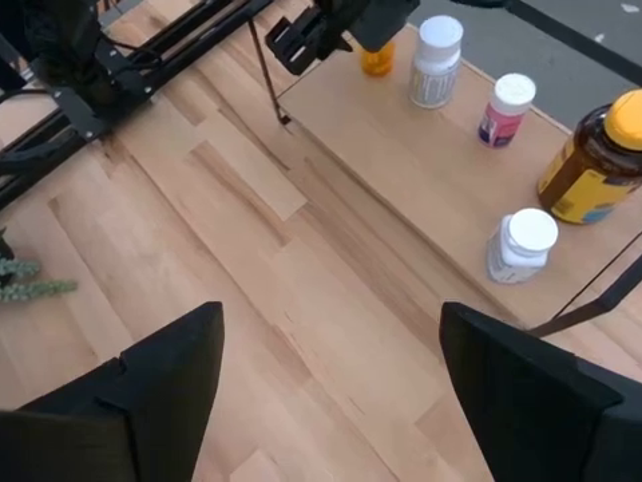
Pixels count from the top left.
farther target (the pink bottle at pixel column 503, row 107, the big amber bottle at pixel column 607, row 154) - the pink bottle
range to pixel column 474, row 457 - 43.3 cm
distance camera to pixel column 169, row 292 - 53.1 cm
pixel column 423, row 204 depth - 48.9 cm
